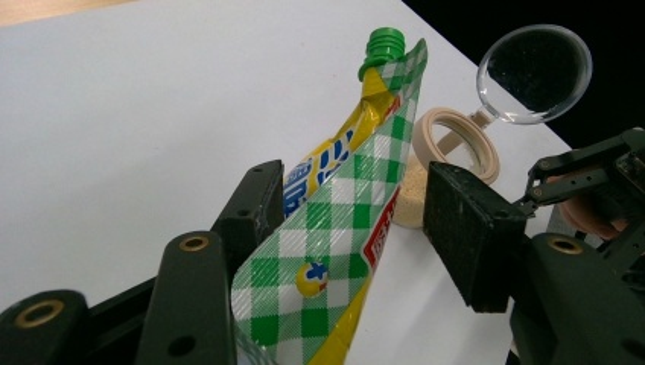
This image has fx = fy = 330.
For point (x=76, y=323) versus point (x=184, y=69), the deeper object is point (x=184, y=69).
For point (x=586, y=183) versus point (x=113, y=22), the deeper object is point (x=113, y=22).
The z-distance from the camera to point (x=414, y=233) is 332 mm.
